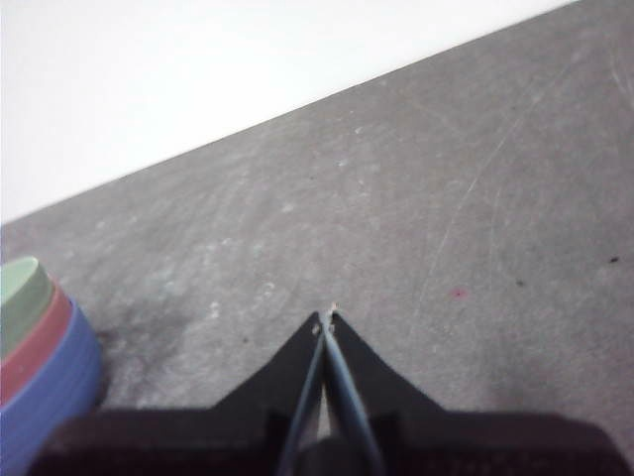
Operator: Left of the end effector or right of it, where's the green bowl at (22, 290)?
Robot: I'm going with left.
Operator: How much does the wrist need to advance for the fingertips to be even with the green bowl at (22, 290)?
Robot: About 13.6 cm along the axis.
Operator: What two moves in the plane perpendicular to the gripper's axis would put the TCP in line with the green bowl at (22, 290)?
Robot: Move 19.0 cm to the left and 6.1 cm down.
